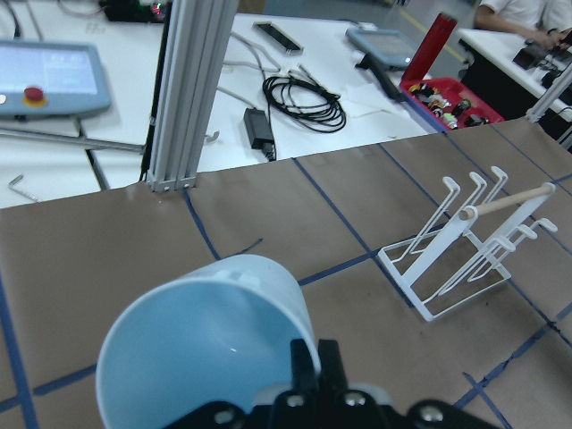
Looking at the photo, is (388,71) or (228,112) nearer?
(228,112)

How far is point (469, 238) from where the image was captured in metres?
0.785

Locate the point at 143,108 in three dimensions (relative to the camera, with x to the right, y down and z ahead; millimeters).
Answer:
(-295, -219, 845)

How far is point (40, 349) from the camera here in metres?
0.423

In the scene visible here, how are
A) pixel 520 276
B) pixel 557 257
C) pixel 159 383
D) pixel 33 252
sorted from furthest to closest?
pixel 557 257 > pixel 520 276 > pixel 33 252 > pixel 159 383

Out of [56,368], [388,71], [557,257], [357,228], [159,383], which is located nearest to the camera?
[159,383]

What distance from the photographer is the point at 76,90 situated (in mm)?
764

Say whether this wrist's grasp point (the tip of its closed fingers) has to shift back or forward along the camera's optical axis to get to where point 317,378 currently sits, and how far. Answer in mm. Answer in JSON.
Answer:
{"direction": "back", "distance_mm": 29}

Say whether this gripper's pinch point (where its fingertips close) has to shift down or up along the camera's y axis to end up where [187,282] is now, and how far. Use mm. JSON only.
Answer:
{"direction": "up", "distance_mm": 32}

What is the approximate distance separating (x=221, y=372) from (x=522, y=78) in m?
2.049

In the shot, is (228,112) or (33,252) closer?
(33,252)

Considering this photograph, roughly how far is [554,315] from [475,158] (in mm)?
430

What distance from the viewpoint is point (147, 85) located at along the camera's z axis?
90.1 centimetres

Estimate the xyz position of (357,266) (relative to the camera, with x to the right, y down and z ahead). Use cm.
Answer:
(10.7, 7.9, 64.7)

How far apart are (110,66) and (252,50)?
1.349 feet

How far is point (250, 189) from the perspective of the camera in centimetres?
68.1

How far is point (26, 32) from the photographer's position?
885 mm

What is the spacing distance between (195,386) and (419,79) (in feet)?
4.404

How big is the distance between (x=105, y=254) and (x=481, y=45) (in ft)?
6.740

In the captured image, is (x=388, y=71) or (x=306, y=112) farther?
(x=388, y=71)

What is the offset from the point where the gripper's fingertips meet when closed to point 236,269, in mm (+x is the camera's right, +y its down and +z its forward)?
(-35, -35, 17)

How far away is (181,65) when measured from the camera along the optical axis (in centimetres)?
46.3

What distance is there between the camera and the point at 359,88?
4.033ft

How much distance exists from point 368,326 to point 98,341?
342 mm

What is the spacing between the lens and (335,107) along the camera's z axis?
3.589ft

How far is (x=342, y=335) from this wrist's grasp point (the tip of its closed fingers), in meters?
0.411

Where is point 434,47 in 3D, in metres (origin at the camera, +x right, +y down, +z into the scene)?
(0.448, -0.515, 1.265)
